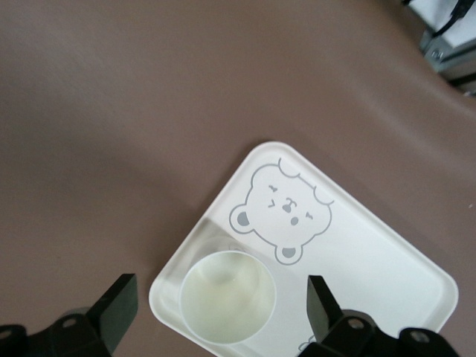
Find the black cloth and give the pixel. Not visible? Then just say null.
null
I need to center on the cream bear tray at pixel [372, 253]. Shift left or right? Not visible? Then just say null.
Right.
